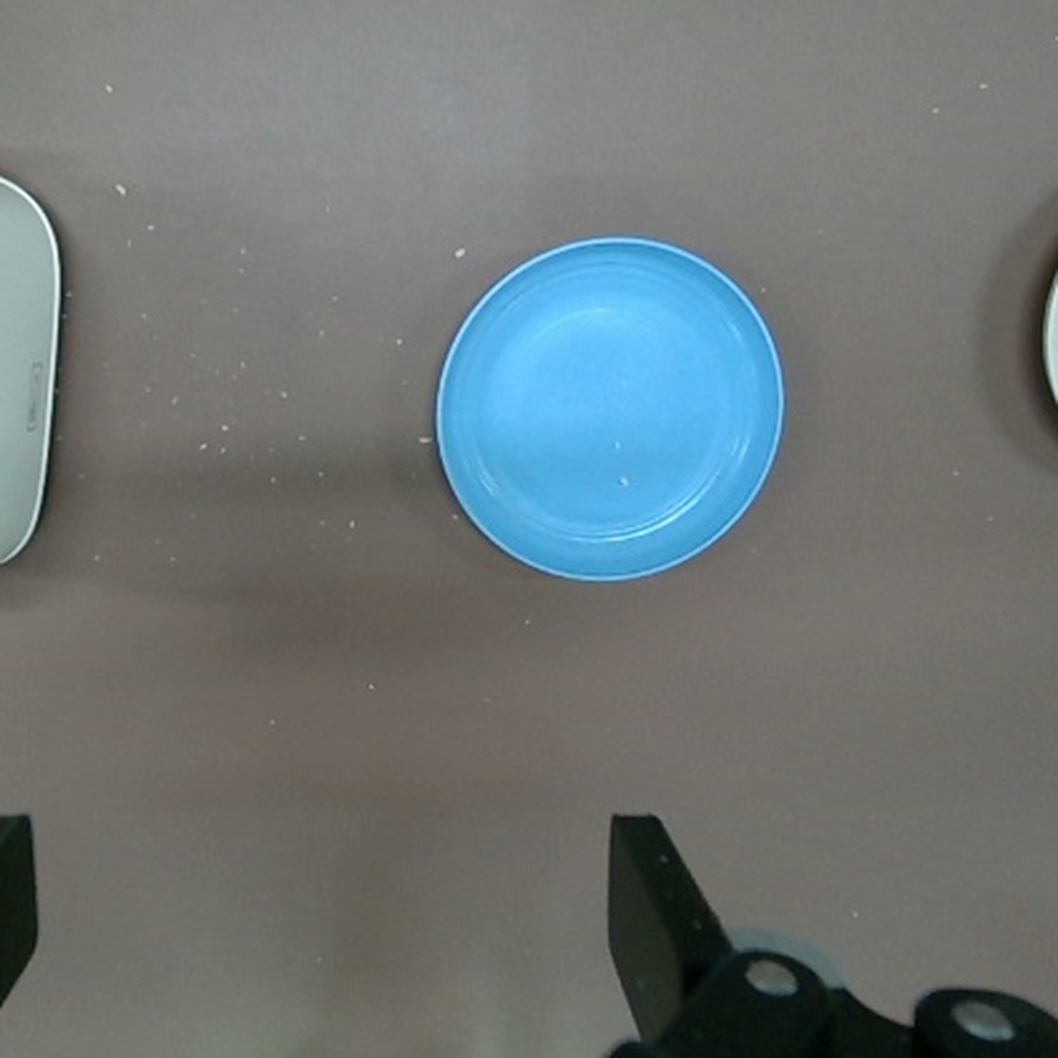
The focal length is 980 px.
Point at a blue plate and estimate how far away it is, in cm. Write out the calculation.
Location: (611, 378)
Edge pixels: (438, 409), (782, 409)
Apparent span = 782 - 438 = 344 px
Physical span ~ 19.9 cm
Distance from the camera = focal length * physical span / apparent span = 980 * 19.9 / 344 = 56.7 cm
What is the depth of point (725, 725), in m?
0.63
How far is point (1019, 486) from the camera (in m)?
0.59
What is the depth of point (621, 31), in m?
0.54
